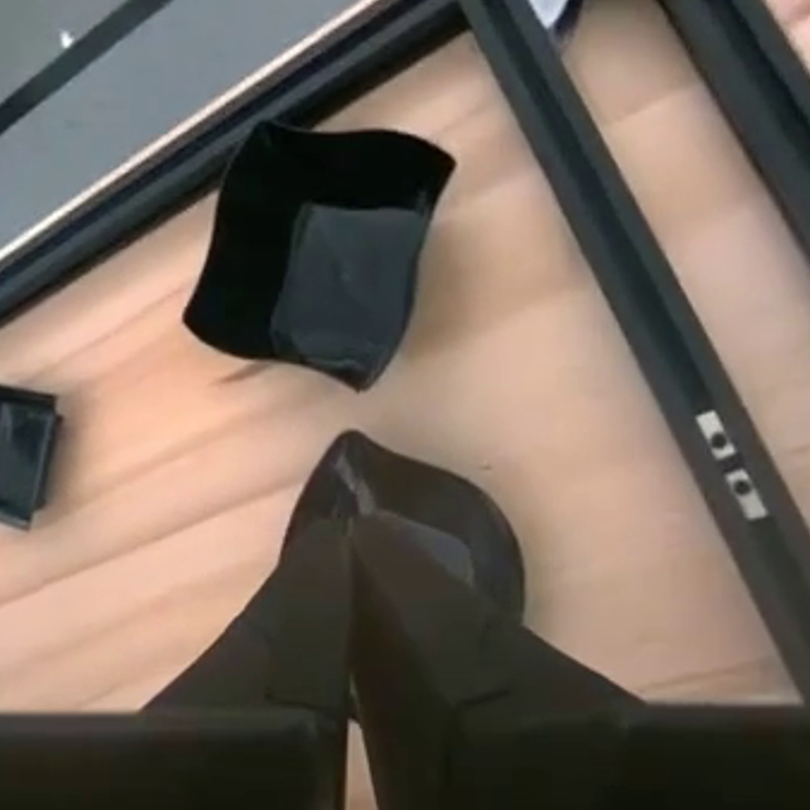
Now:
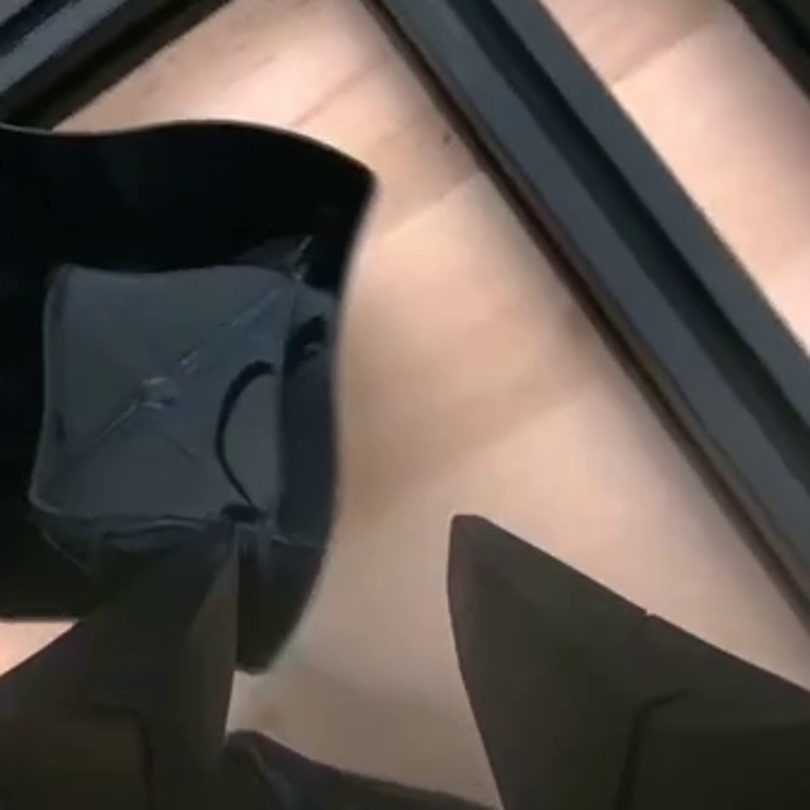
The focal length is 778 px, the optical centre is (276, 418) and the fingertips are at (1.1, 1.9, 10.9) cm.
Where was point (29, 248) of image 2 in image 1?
[293, 190]
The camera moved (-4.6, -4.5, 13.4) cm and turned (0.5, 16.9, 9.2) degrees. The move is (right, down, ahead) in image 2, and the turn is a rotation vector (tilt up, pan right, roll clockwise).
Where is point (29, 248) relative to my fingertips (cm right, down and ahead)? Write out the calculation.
Match in image 1: (293, 190)
Lens distortion: small
Without the rotation = (293, 190) rotated by (-0.5, -16.9, -9.2) degrees = (21, 206)
Shift in y = 206 - 248 = -42 px
Pixels from centre = 206 - 418 = -212 px
Depth = (focal length * move down - pixels from centre * move ahead) / shift = (778 * (-4.5) - (-212) * 13.4) / (-42) = (-3501 - (-2840.8)) / (-42) = -660.2 / (-42) = 15.7 cm
Right of the camera = (x - centre x) * depth / focal length = (29 - 276) * 15.7 / 778 = -5.0 cm
Down from the camera = (y - centre y) * depth / focal length = (248 - 418) * 15.7 / 778 = -3.4 cm
From the fingertips = (right, down, depth) - fingertips = (-5.0, -3.4, 15.7) - (1.1, 1.9, 10.9) = (-6.1, -5.3, 4.8) cm
Would closing now pinch that exact spot? no
